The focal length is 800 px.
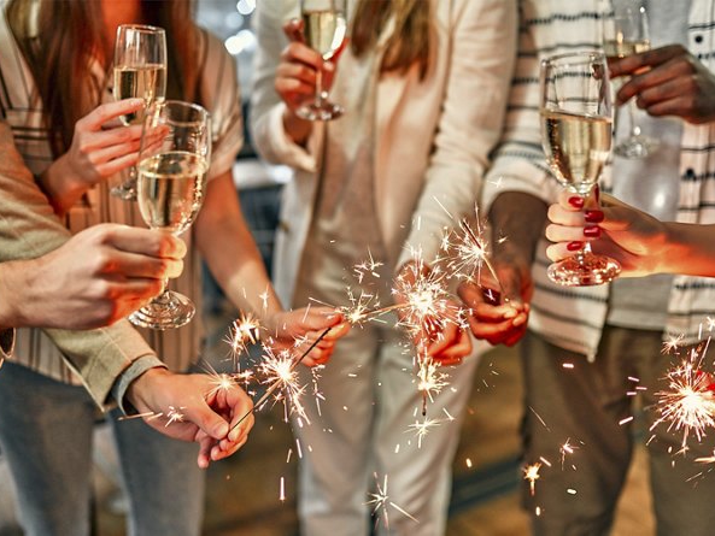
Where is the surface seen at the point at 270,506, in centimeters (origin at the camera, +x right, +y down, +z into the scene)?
(-22, 61, 205)

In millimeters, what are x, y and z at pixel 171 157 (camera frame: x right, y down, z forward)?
(-210, -125, 906)

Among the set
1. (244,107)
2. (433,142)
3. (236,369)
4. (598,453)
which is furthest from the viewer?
(244,107)

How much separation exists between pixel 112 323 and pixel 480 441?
1578 millimetres

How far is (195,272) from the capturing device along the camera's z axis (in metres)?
1.25

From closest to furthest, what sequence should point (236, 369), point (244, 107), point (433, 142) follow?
point (236, 369) → point (433, 142) → point (244, 107)

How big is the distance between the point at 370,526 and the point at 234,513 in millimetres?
355

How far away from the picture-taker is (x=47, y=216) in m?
0.99

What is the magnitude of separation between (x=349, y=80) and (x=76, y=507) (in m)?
0.85

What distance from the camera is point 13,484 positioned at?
48.5 inches

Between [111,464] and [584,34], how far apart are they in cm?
169

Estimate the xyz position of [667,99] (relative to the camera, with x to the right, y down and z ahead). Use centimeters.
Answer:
(39, -21, 100)

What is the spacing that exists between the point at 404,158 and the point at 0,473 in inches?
41.7

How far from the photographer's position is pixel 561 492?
39.8 inches

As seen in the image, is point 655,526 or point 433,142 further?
point 433,142

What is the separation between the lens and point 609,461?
112 cm

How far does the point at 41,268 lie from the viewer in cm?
84

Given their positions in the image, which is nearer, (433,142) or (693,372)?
(693,372)

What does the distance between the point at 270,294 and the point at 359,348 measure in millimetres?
395

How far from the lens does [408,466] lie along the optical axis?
1.55m

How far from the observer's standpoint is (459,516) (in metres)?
2.03

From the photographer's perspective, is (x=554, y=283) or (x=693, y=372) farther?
(x=554, y=283)

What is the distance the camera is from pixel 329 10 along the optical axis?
4.00 ft
